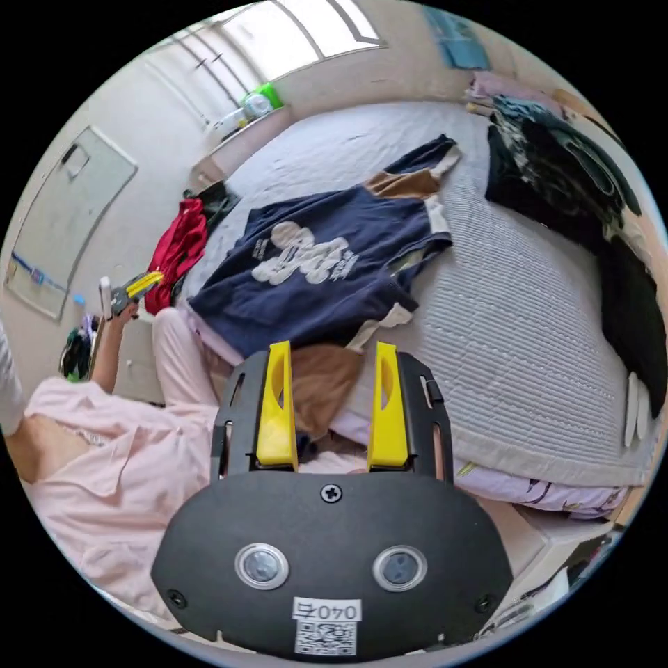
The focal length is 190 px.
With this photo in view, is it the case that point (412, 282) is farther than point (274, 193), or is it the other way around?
point (274, 193)

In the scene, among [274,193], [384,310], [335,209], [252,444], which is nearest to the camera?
[252,444]

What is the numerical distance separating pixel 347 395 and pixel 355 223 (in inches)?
13.16

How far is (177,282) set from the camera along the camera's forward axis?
595mm

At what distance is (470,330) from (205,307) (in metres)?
0.565

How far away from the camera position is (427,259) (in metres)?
0.276

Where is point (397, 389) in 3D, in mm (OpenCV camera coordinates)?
(29, 21, 83)

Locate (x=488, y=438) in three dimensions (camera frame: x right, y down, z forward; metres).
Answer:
(0.197, 0.122, 0.180)

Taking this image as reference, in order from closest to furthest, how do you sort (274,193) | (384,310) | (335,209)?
(384,310)
(335,209)
(274,193)

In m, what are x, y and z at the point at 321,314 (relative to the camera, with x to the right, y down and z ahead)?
(-0.018, -0.045, 0.313)

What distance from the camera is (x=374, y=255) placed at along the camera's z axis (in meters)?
0.317

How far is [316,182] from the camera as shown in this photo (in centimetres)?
49.3

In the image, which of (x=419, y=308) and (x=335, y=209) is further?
(x=335, y=209)

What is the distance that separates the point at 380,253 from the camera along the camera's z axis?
31.5cm

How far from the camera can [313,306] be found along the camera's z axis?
332 millimetres

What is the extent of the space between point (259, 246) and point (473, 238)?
458mm

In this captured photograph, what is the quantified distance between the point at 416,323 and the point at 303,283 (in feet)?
0.702

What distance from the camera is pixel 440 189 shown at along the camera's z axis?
325 millimetres

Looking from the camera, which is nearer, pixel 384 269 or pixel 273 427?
pixel 273 427

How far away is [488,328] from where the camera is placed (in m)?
0.219

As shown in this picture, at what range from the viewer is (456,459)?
0.642ft

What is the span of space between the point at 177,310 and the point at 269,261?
0.386 meters

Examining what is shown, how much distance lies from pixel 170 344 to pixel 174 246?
1.555ft
